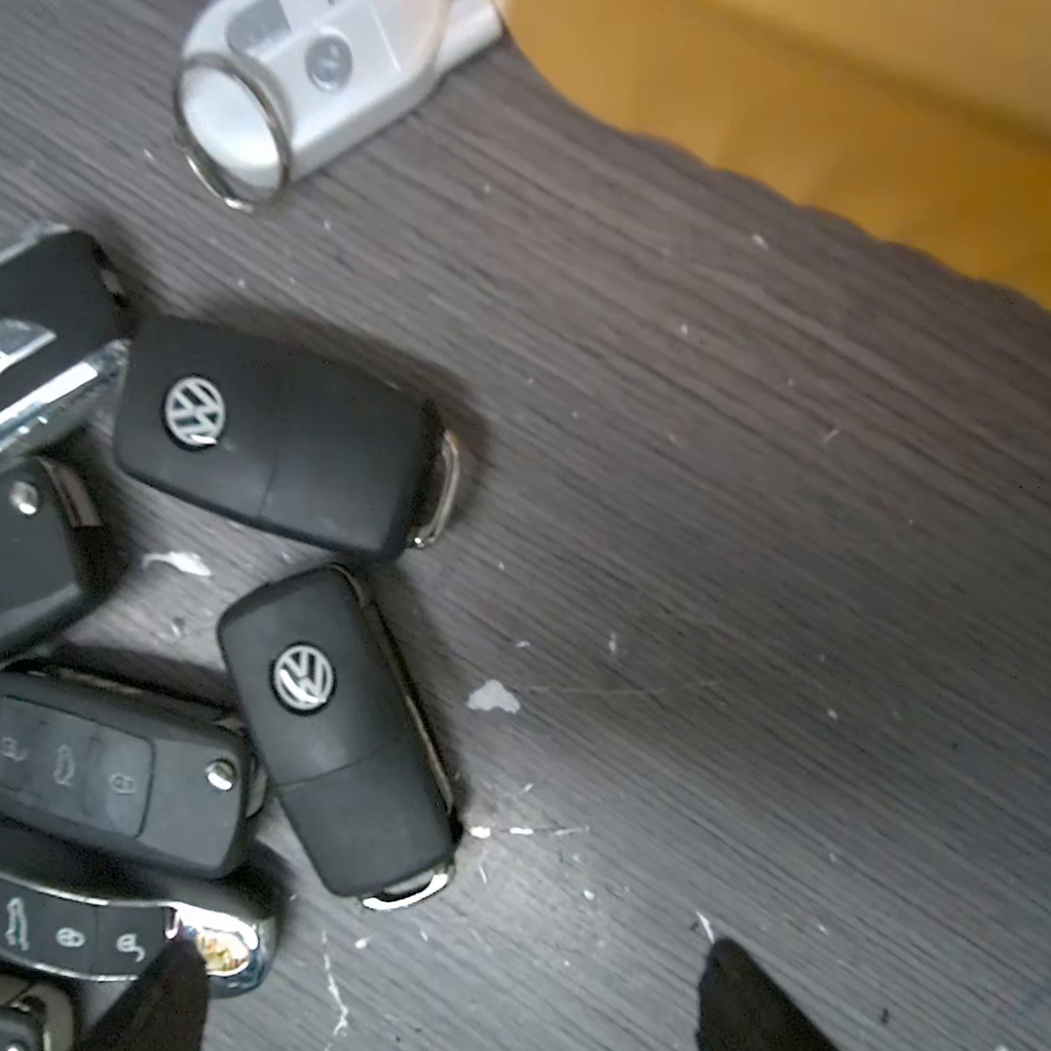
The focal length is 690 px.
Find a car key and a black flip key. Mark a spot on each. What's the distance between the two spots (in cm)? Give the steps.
Car key: pixel (306, 643), depth ~ 13.1 cm
Black flip key: pixel (258, 429), depth ~ 12.9 cm
Difference across the image ~ 3.8 cm
Depth difference = 13.1 - 12.9 = 0.2 cm
Total distance = sqrt(difference across the image**2 + depth difference**2) = sqrt(3.8**2 + 0.2**2) = 3.8 cm
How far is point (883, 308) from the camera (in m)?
0.125
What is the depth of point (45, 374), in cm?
13.5
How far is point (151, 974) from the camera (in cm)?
8.4
